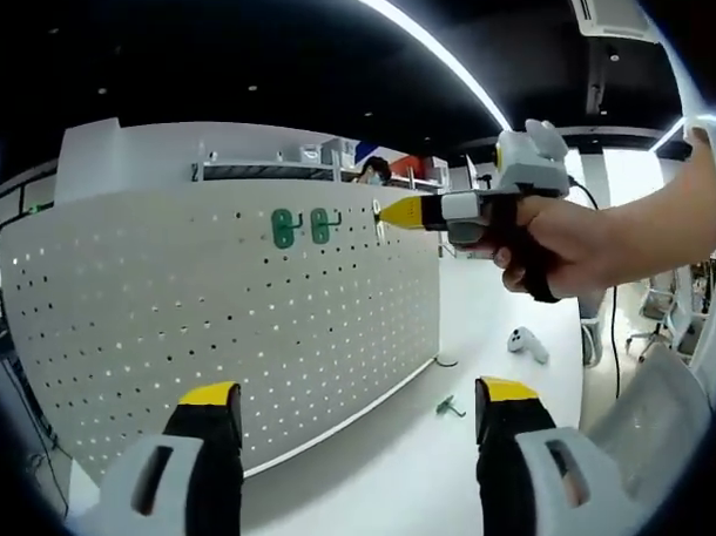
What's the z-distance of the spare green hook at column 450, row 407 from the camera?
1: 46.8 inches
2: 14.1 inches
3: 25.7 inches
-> 2
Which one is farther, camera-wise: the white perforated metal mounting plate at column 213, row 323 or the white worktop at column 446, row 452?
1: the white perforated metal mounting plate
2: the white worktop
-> 2
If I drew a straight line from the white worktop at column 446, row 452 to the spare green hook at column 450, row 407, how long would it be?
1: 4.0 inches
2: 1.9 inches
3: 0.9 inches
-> 1
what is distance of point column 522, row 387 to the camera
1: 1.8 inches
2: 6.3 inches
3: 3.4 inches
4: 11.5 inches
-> 3
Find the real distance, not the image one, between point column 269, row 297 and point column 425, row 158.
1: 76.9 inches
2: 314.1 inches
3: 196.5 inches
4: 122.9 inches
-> 3
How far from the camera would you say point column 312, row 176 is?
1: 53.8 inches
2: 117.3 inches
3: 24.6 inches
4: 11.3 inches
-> 2
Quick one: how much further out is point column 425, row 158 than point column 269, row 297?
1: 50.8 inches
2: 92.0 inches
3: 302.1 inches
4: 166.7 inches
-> 4
